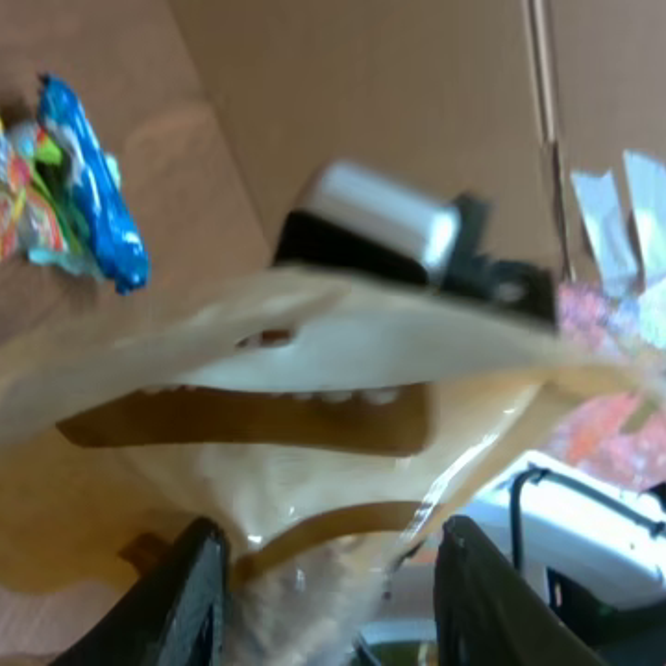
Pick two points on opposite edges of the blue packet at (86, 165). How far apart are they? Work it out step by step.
Actual span ≈ 17.7 cm
Opposite edges: (52, 77), (134, 289)
Span in the image = sqrt((134 - 52)^2 + (289 - 77)^2) = 227 px
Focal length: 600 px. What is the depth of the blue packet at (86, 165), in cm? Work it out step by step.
Depth = focal length * actual span / span in the image = 600 * 17.7 / 227 = 46.8 cm
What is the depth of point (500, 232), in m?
0.912
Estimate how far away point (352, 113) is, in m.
0.835
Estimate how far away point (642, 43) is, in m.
0.743
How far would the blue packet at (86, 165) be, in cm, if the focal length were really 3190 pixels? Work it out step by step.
Depth = focal length * actual span / span in the image = 3190 * 17.7 / 227 = 248.7 cm
